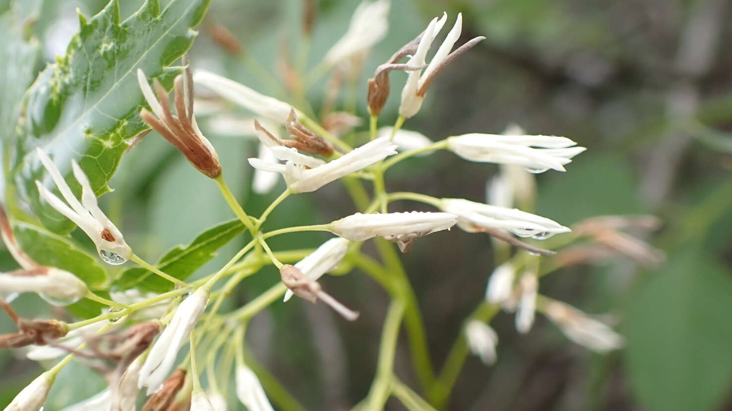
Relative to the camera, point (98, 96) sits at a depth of 81 mm.
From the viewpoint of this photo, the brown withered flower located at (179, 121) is 70 mm away.
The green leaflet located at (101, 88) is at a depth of 81 mm.
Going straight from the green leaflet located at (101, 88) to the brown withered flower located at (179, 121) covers 14 mm.
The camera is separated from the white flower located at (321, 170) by 72 mm.
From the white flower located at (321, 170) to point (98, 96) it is 23 mm.
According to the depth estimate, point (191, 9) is 73 mm from the camera.
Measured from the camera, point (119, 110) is 77 mm away.
